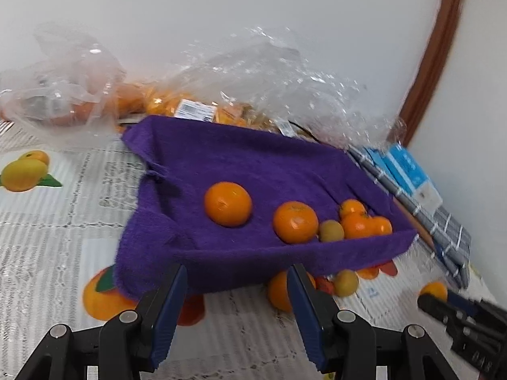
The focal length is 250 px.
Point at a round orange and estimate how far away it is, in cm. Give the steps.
Pixel: (226, 202)
Edges: (204, 204), (251, 204)
Size in pixels = 251 - 204 = 47 px
Real size ≈ 4.1 cm
Depth = focal length × real size / size in pixels = 250 × 4.1 / 47 = 21.8 cm
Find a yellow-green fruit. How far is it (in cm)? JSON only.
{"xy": [28, 171], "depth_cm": 18.1}
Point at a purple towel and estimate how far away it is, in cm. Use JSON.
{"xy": [188, 155], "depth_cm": 28.6}
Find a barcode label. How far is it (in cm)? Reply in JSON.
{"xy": [188, 109], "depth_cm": 35.5}
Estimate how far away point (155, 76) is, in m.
0.366
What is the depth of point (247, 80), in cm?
41.3
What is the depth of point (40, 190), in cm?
17.6
